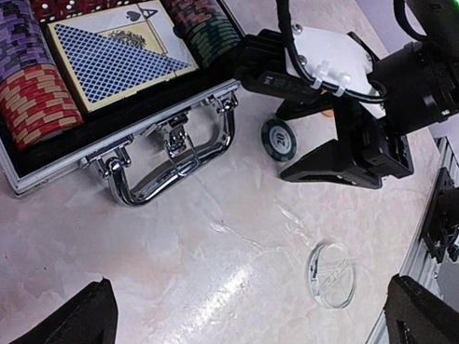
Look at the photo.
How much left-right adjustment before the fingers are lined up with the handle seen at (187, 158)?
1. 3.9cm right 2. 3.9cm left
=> 2
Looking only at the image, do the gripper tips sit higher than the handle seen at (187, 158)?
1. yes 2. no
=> 2
